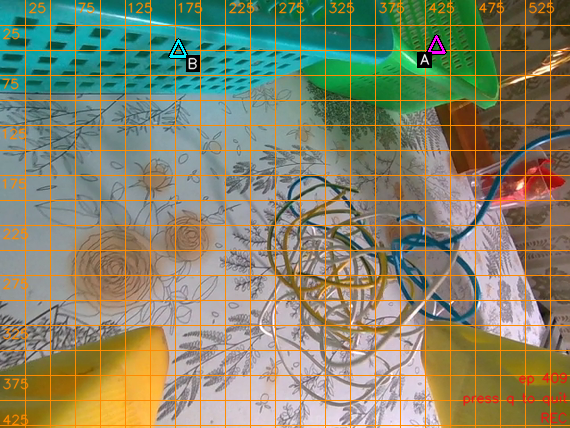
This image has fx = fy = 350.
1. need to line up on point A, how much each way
Right: 0.178 meters; up: 0.076 meters.
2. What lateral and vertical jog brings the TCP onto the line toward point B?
Left: 0.048 meters; up: 0.071 meters.
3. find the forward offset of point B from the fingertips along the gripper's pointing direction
~0.089 meters.
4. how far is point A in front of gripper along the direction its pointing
~0.398 meters.
